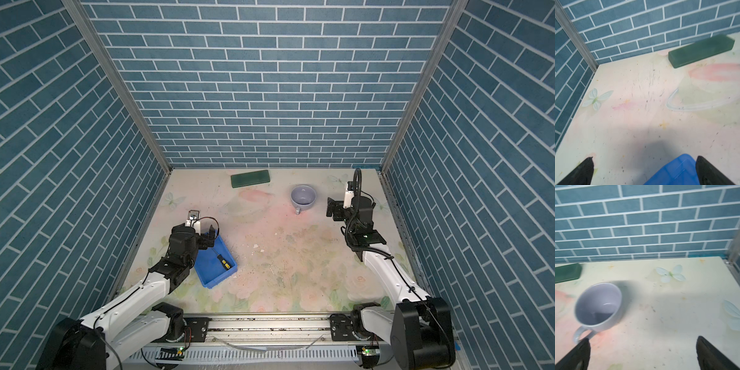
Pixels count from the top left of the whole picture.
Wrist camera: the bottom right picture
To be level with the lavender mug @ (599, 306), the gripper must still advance 19.8 centimetres.
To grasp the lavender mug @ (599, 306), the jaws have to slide left.
